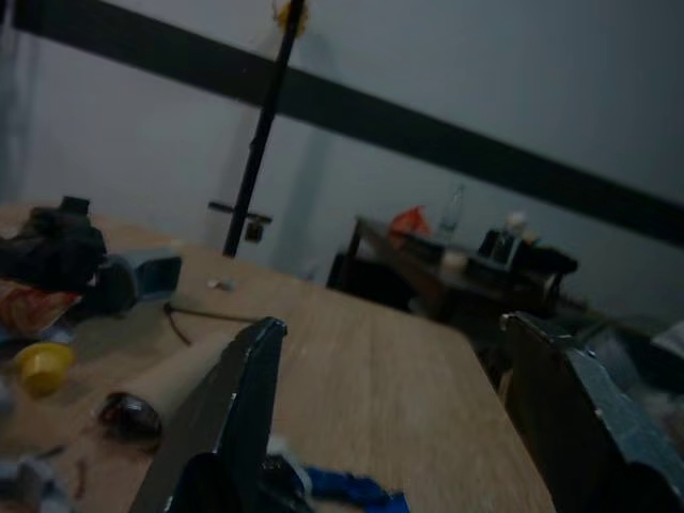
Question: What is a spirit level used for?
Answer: It is used to check whether a surface is perfectly horizontal or vertical.

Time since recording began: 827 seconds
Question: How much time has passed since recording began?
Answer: 827 seconds have passed since recording began.

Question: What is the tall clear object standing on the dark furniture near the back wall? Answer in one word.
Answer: Bottle

Question: How far is the tube at <172, 386> to the point at <162, 336>? I need it in centimeters. A rough figure will do. Answer in a sentence.
Answer: The estimated distance from the point at <162, 336> to the tube at <172, 386> is 13cm.

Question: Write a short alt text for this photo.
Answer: Gripper over a cluttered wooden tabletop

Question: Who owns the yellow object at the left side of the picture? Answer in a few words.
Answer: Can't tell from the photo

Question: Calculate the distance from the point at <28, 250> to the point at <153, 277>. I need it in centimeters. A rough figure will do. Answer in a sentence.
Answer: As the crow flies, the point at <28, 250> to the point at <153, 277> is 13cm.

Question: Identify whichever of the point at <18, 496> and the tube at <172, 386> lies farther from the camera. Answer in a sentence.
Answer: Between the point at <18, 496> and the tube at <172, 386>, the more distant from the lens is the tube at <172, 386>.

